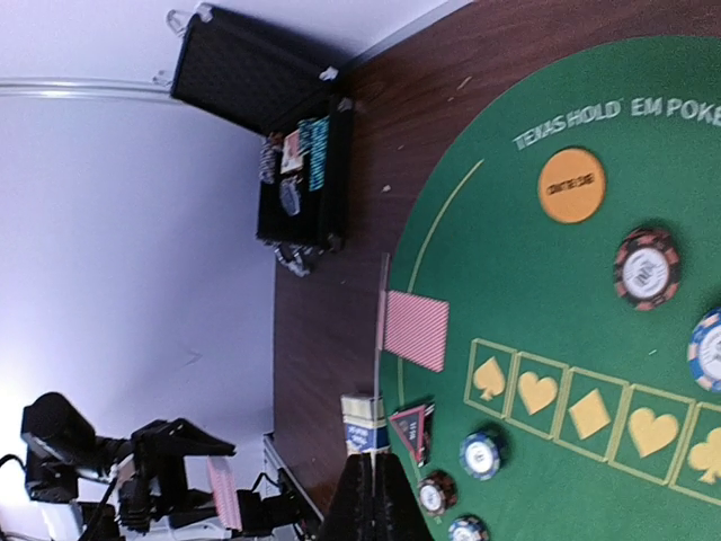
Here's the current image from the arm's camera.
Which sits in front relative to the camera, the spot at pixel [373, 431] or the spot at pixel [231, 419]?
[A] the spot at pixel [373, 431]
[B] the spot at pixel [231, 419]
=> A
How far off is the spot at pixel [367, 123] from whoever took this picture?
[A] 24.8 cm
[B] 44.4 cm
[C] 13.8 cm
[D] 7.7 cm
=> B
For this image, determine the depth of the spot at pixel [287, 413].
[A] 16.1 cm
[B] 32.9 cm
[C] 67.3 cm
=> C
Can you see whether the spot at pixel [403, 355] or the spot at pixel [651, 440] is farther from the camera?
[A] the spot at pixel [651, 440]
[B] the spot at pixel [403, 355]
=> B
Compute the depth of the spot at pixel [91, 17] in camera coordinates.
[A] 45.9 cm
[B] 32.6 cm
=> B
